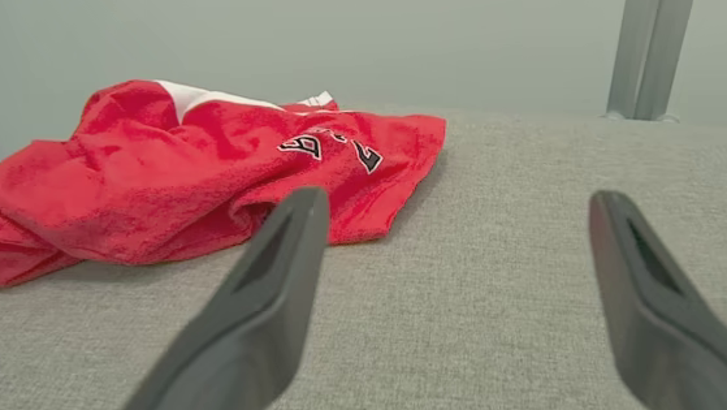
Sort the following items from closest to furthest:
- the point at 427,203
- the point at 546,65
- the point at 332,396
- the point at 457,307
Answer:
the point at 332,396, the point at 457,307, the point at 427,203, the point at 546,65

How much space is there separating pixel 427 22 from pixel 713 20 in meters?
0.336

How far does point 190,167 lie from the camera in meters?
0.346

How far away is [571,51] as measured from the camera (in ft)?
2.425

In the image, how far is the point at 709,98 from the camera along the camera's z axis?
0.739 metres

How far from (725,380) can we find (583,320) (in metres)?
0.213

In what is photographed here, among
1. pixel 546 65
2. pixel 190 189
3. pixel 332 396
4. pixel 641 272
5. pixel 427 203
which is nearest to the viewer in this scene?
pixel 641 272

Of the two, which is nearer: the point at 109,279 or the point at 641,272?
the point at 641,272

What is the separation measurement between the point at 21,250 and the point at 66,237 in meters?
0.029

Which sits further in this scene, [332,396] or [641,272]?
[332,396]

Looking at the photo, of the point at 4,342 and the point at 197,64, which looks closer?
the point at 4,342

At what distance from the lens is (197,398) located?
2.81 inches

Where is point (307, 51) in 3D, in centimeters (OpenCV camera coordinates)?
(-6.8, -19.0, 79.2)

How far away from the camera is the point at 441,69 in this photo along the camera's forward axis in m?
0.777

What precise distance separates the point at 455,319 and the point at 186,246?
13.6 centimetres

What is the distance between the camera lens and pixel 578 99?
0.769 metres

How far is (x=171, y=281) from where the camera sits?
31.4 centimetres

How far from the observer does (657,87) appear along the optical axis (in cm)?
74.8

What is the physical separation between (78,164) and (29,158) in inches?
1.03

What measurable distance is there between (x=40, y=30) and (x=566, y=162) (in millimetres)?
715

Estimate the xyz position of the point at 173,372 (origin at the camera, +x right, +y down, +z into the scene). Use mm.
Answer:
(-21, 18, 74)

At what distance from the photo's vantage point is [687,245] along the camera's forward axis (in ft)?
1.019

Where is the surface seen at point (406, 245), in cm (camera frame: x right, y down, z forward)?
(2.2, 2.0, 32.2)
